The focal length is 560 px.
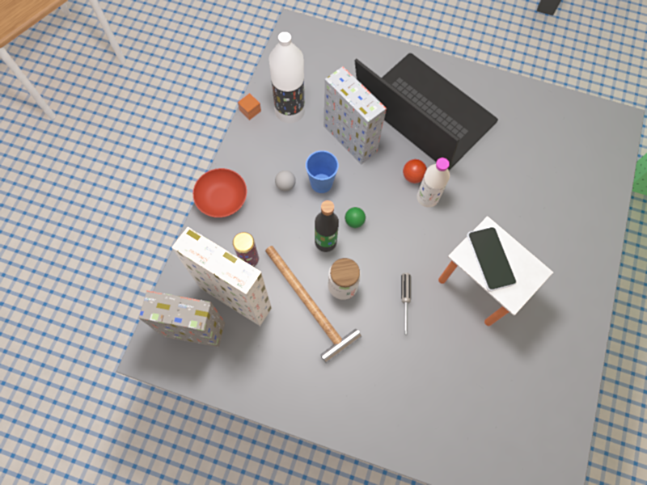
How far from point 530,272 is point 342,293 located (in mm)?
444

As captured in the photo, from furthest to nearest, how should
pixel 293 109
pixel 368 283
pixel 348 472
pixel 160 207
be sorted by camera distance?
1. pixel 160 207
2. pixel 348 472
3. pixel 293 109
4. pixel 368 283

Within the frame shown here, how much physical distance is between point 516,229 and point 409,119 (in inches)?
16.40

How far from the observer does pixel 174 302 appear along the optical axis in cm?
123.2

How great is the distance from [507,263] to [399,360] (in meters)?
0.357

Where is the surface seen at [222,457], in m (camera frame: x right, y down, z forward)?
(-0.341, 0.721, 1.896)

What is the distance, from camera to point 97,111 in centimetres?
235.6

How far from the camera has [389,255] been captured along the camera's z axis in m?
1.503

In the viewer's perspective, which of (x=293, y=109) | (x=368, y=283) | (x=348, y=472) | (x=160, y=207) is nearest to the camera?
(x=368, y=283)

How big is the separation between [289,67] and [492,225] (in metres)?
0.633

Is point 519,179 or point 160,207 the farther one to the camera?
point 160,207

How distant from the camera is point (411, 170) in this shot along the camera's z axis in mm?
1524

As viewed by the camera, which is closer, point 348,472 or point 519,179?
point 519,179

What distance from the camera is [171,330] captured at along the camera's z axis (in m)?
1.293

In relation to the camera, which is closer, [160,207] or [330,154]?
[330,154]

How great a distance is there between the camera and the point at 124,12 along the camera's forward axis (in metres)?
2.539

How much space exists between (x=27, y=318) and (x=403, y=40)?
1.907 meters

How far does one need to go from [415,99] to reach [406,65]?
12.0 centimetres

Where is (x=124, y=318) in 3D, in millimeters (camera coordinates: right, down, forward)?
(-723, 275, 2055)

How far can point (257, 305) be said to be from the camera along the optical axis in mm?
1284

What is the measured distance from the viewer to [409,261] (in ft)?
4.914

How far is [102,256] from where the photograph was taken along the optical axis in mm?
2136

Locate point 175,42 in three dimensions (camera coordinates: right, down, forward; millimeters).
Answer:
(-650, -881, 2486)
